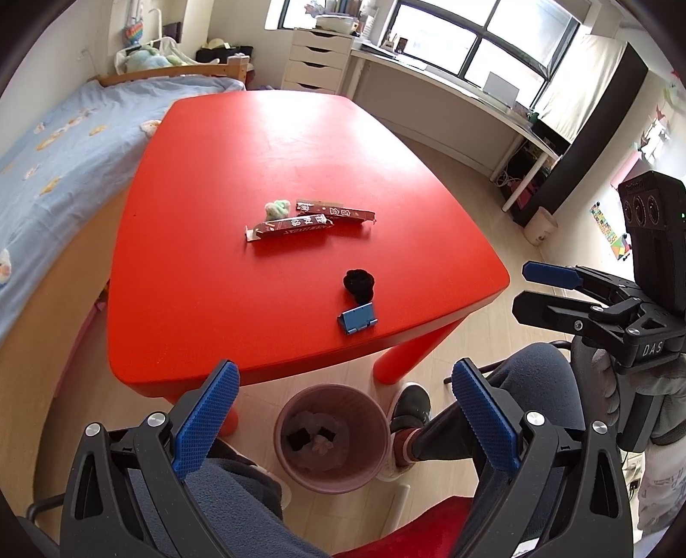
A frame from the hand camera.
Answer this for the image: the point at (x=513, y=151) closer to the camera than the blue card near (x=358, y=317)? Nope.
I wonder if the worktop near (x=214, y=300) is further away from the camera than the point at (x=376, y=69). Nope.
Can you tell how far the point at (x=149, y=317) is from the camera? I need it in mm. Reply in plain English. Looking through the camera, the point at (x=149, y=317) is about 188 mm away.
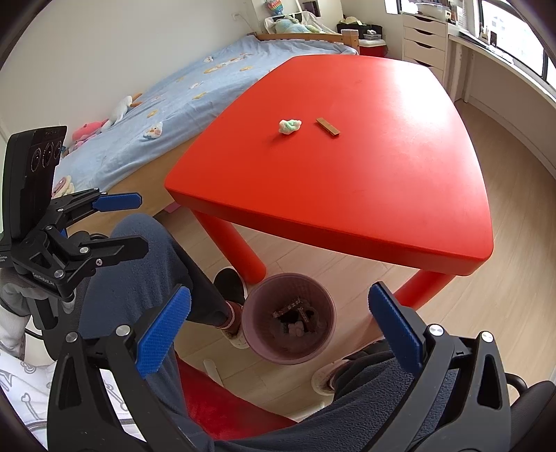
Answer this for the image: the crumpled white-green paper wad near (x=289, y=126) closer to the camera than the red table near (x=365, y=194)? Nope.
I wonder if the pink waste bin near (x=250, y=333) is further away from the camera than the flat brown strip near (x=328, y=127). Yep.
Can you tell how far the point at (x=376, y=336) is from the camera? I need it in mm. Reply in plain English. Looking through the camera, the point at (x=376, y=336) is about 527 mm away.
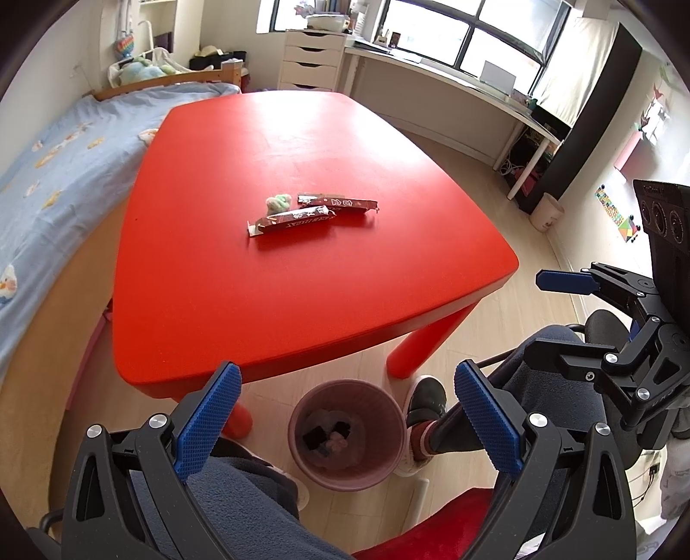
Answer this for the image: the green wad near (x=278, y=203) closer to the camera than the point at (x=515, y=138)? Yep.
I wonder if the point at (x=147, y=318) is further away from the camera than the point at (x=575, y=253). Nope.
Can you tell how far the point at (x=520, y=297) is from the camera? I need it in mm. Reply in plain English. Looking through the camera, the point at (x=520, y=297) is about 1018 mm away.
